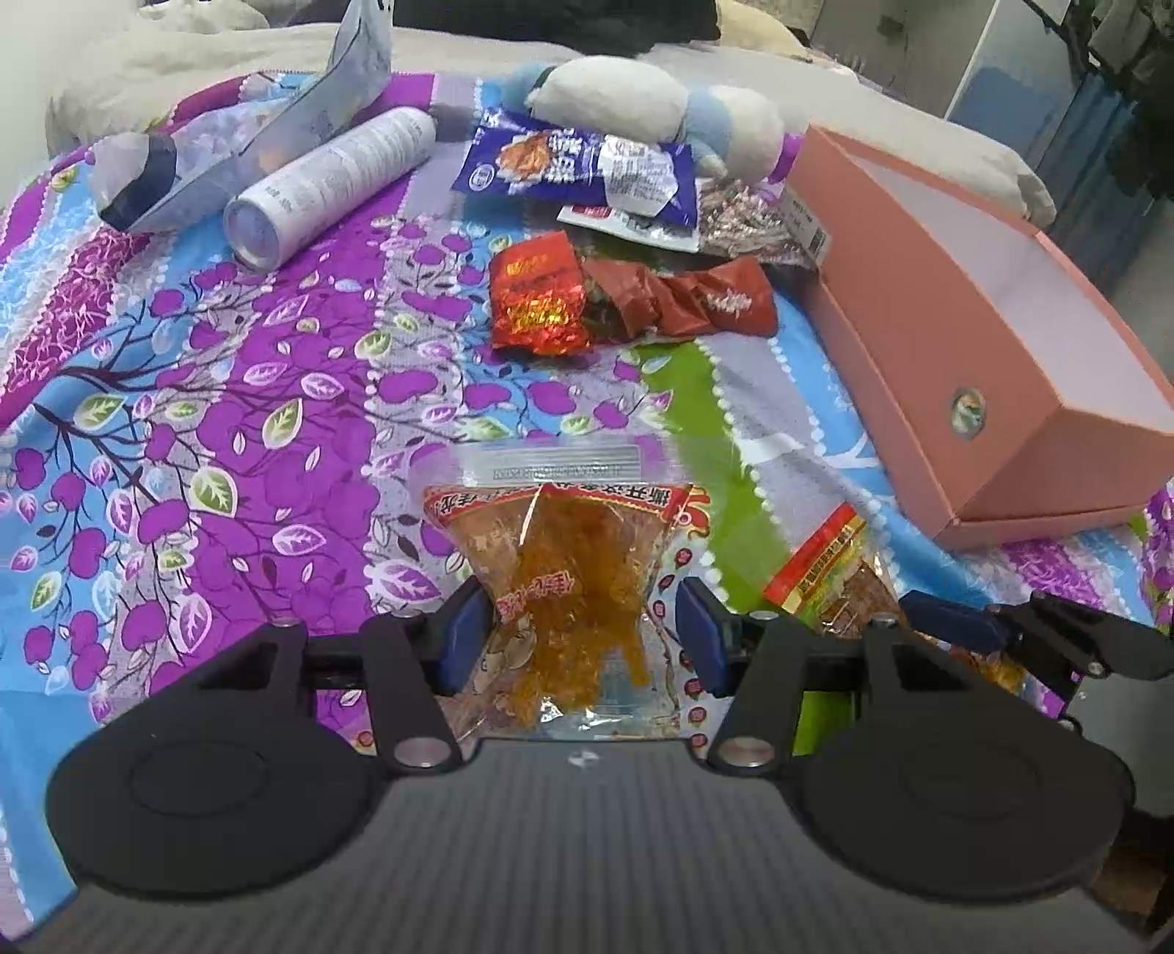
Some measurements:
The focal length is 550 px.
Operator: narrower than 3 centimeters, the dark red wrapper at (536, 276)? Return a boolean.
Robot: False
Operator: Say the depth of the white tube at (279, 213). Give it in centimeters.
Robot: 27.0 centimeters.
Operator: closer one? the patterned bedspread at (213, 435) / the plush toy at (731, 127)
Robot: The patterned bedspread.
Operator: Which is the far one, the dark red wrapper at (536, 276) or the pink box at (1012, 405)?
Robot: The dark red wrapper.
Operator: Find the depth of the purple snack bag at (523, 157). Give it in centimeters.
Robot: 35.8 centimeters.
